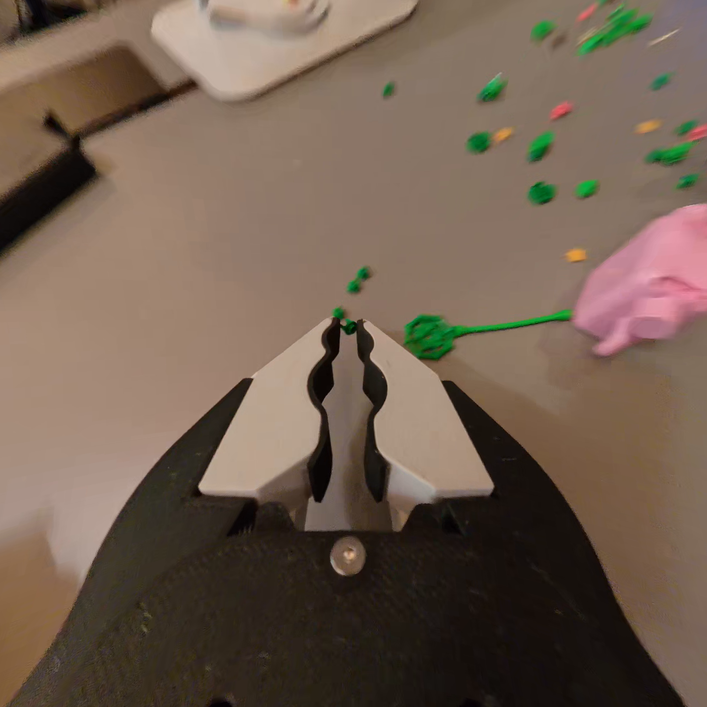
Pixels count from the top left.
[request] From the viewpoint of this shot, is the point at x=523, y=230 under 90 mm away? Answer yes or no.
[reply] No.
[request] I'd like the distance from the camera to the point at x=580, y=118.
[reply] It's roughly 235 mm from the lens.
[request] Give me the depth of the point at x=469, y=59.
[reply] Looks like 263 mm.
[request] If you measured straight from the point at x=580, y=118 to the point at x=281, y=370 with a ruler, what would you get?
[reply] approx 310 mm
